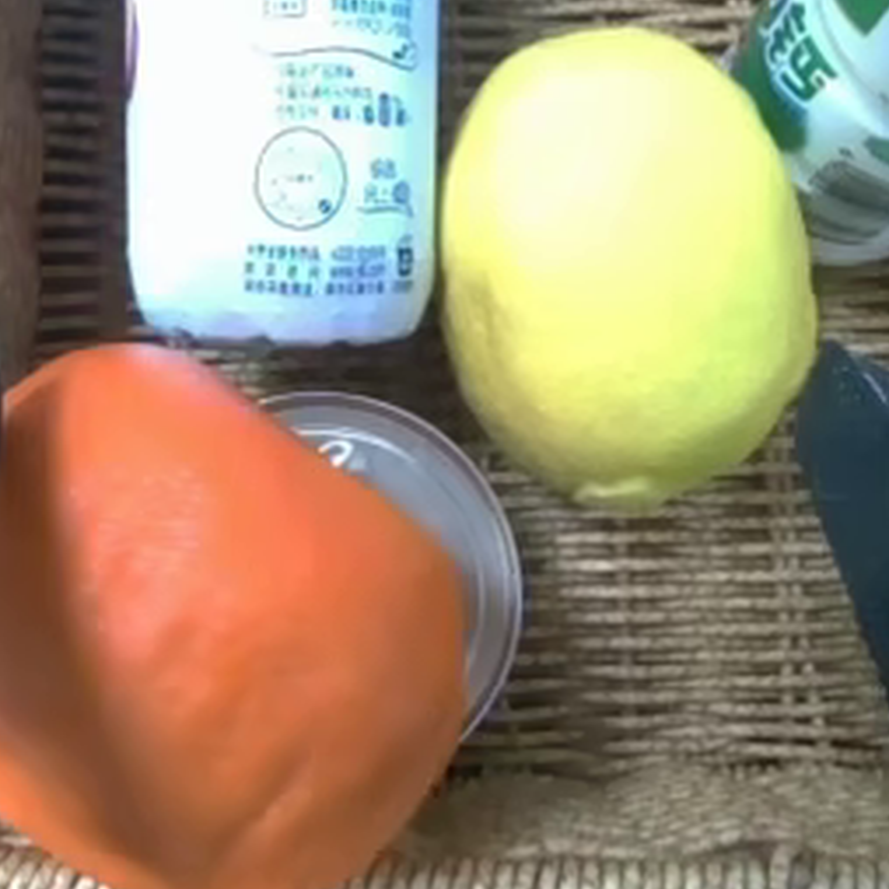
width of the lemon?
a) 3.5 centimeters b) 5.9 centimeters
Answer: b) 5.9 centimeters
The lemon or the orange: which one is farther away from the camera?
a) the lemon b) the orange
Answer: a) the lemon
distance from the small can at column 428, row 474 to the white bottle at column 281, row 54?
a) 11.9 centimeters b) 6.9 centimeters c) 20.7 centimeters
Answer: b) 6.9 centimeters
Please tell me the depth of the white bottle as seen from the camera.
a) 4.8 centimeters b) 16.2 centimeters c) 29.9 centimeters d) 8.8 centimeters
Answer: b) 16.2 centimeters
